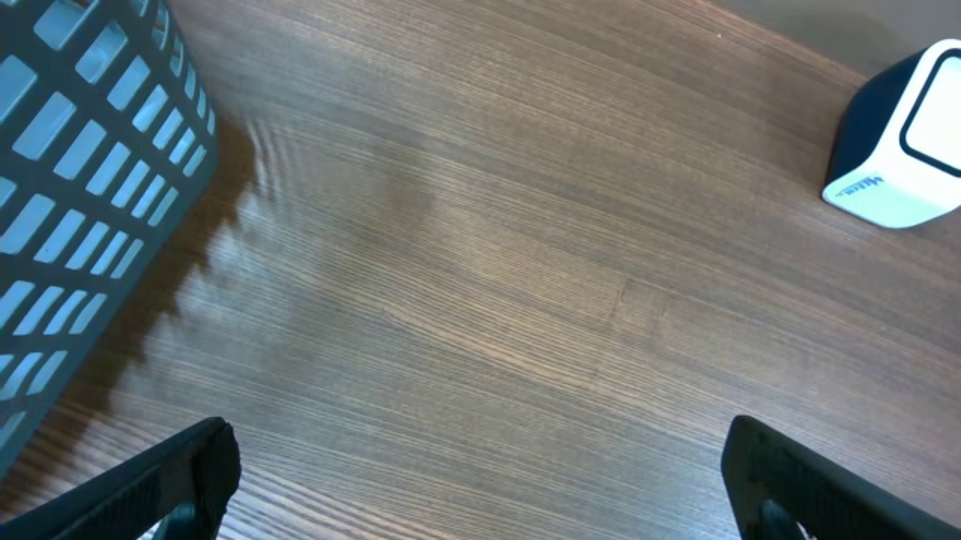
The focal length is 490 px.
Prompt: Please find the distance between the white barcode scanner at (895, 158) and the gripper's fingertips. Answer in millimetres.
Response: About 439mm

